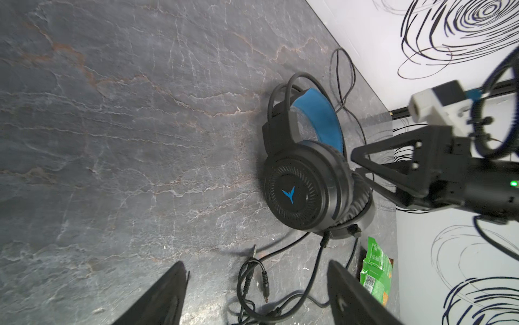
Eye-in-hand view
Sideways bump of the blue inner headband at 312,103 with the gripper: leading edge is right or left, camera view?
Right
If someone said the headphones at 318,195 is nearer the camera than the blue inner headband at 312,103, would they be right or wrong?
Right
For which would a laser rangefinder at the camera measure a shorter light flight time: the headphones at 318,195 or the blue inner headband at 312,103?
The headphones
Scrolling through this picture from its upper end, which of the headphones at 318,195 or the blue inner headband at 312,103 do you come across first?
The blue inner headband
